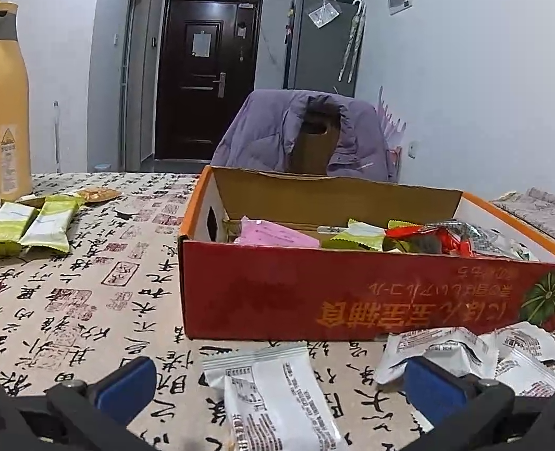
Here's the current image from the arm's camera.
**Question:** the depth at pixel <322, 112> (m)? Tell me briefly.
**Answer:** I'd say 1.24 m.

**Question:** Is there a purple jacket in this image?
**Answer:** yes

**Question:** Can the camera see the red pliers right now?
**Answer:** no

